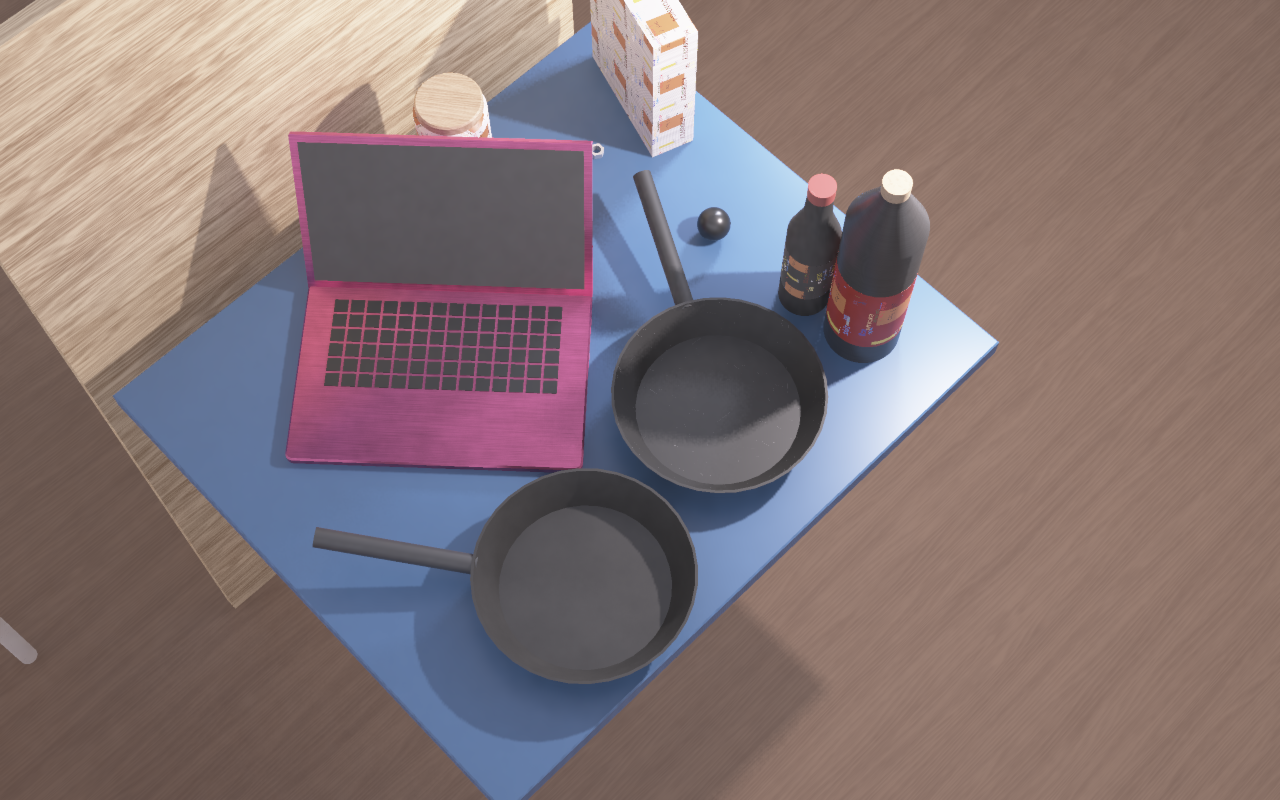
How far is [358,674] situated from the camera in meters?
2.707

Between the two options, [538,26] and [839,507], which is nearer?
[538,26]

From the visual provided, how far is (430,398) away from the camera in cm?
192.3

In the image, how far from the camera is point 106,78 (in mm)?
1679

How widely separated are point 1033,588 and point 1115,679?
190mm

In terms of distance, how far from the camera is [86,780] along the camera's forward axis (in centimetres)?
263.6

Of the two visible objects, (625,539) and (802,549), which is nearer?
(625,539)

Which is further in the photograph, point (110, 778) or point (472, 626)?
point (110, 778)

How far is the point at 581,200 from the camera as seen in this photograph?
1896 mm

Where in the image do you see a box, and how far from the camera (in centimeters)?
[649, 66], 192.3 centimeters

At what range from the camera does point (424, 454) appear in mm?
1893

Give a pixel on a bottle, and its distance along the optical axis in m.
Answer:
[811,250], 1.851 m

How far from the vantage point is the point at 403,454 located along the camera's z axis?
189.3 centimetres

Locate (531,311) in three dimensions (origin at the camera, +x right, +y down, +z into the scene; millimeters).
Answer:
(-125, -102, 1970)

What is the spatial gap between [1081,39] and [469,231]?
5.691 feet

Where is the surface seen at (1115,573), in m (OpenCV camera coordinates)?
(0.772, 0.282, 2.777)

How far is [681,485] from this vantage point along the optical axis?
1841 millimetres

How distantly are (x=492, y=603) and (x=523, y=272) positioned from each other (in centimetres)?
39.1

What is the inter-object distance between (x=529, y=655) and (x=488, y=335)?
38.3 cm
